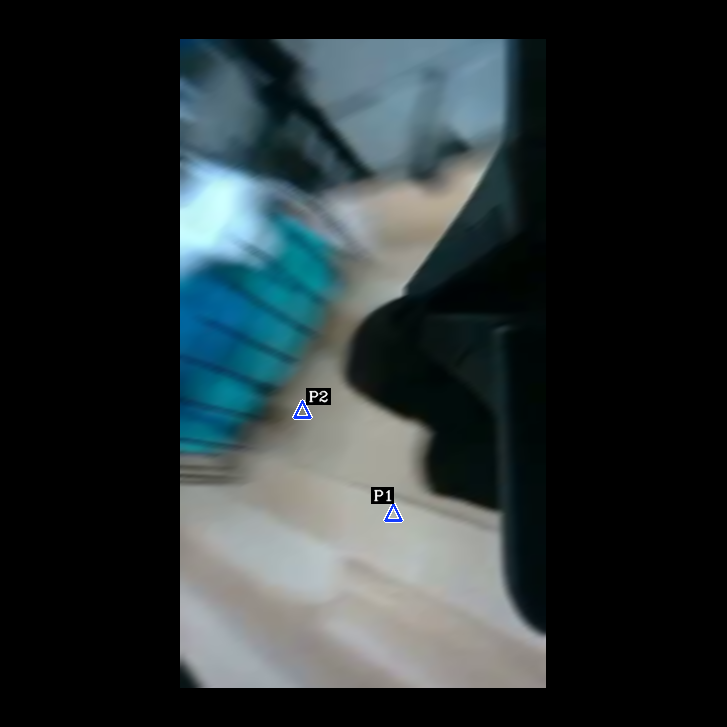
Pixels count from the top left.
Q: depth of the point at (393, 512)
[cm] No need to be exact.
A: 26 cm
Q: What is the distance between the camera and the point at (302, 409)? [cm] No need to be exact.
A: 34 cm
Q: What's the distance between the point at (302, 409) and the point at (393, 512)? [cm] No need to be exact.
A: 12 cm
